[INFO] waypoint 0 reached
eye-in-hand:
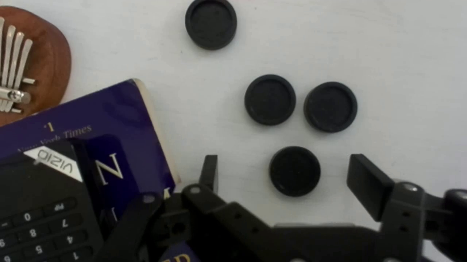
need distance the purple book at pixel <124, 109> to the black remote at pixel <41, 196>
5.3 centimetres

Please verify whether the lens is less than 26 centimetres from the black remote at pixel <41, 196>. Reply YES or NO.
YES

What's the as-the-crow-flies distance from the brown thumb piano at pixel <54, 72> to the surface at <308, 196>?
16.7 centimetres

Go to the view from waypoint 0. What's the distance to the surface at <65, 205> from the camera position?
11.3 centimetres

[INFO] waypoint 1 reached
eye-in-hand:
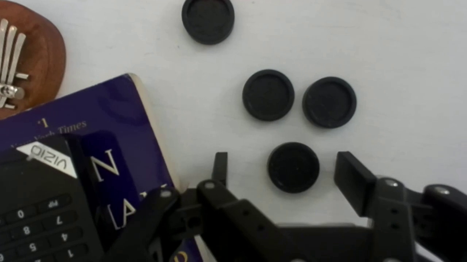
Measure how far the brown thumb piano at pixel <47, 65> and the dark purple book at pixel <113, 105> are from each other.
5.0 centimetres

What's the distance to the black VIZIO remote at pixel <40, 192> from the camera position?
11.1 centimetres

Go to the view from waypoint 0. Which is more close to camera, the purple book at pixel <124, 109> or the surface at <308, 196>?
the purple book at pixel <124, 109>

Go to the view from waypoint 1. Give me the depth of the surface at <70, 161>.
11.2 centimetres

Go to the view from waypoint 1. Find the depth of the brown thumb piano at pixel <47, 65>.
14.8 centimetres

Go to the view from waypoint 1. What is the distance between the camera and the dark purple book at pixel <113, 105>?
13.5 centimetres

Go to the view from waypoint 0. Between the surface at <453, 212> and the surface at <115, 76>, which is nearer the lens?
the surface at <453, 212>

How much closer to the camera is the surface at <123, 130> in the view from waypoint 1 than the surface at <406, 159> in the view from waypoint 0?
3.2 centimetres

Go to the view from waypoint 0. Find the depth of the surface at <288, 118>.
16.0 centimetres

